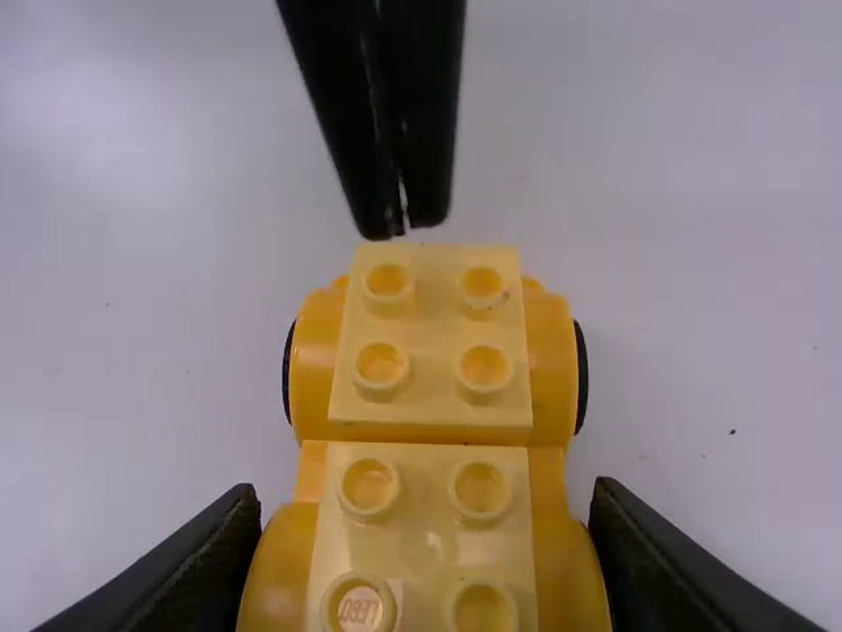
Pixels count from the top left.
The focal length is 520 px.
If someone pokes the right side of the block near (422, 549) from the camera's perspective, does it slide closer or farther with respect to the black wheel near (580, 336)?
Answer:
Farther.
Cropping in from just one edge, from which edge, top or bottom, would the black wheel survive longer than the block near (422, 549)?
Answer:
Bottom.
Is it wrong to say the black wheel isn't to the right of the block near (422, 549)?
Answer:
Yes.
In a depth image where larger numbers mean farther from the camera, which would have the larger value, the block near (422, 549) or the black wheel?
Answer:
The black wheel.
